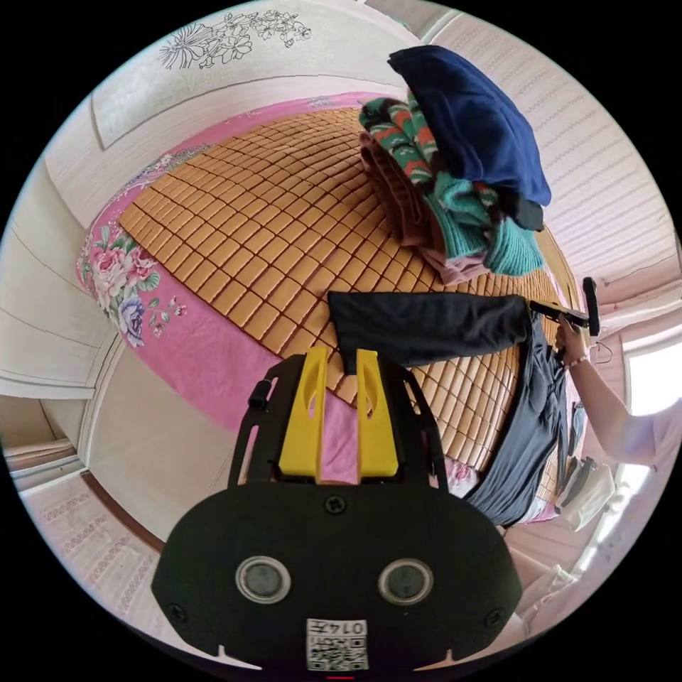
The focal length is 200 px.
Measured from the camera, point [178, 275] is 7.0 in away.
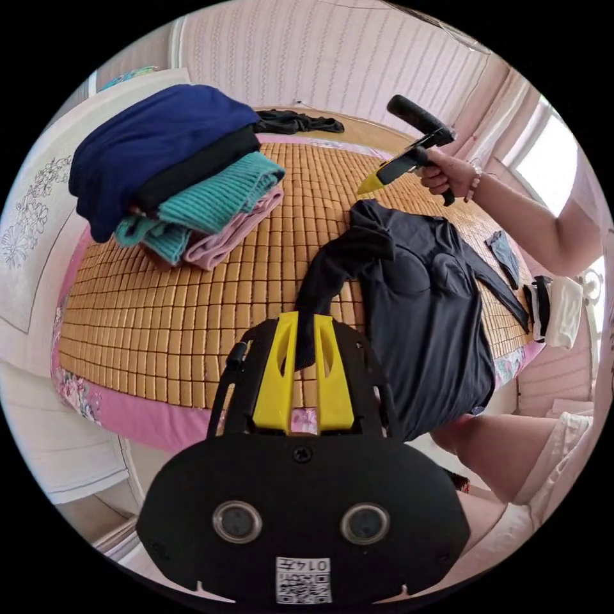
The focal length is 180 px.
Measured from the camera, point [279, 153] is 17.9 in away.
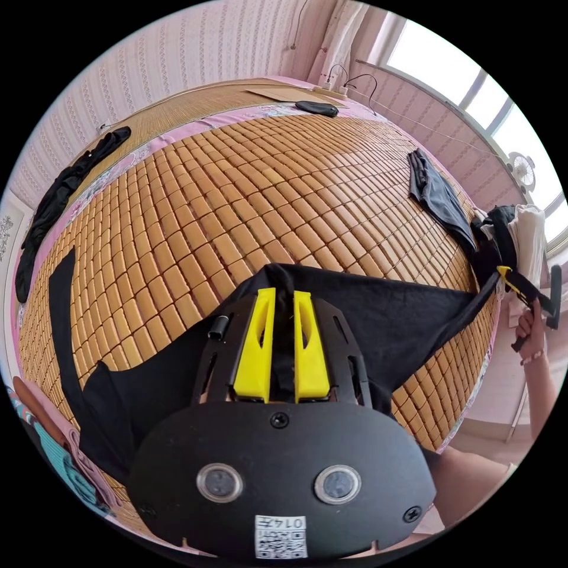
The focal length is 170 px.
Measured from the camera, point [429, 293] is 9.0 in away.
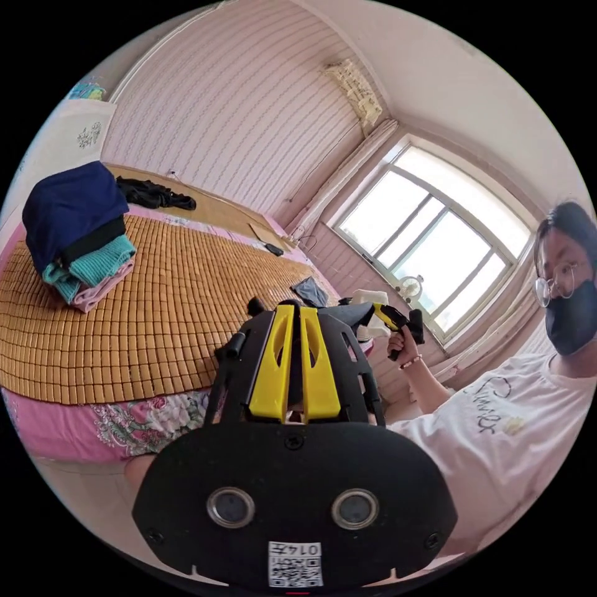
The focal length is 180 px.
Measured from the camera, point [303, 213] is 88.7 in away.
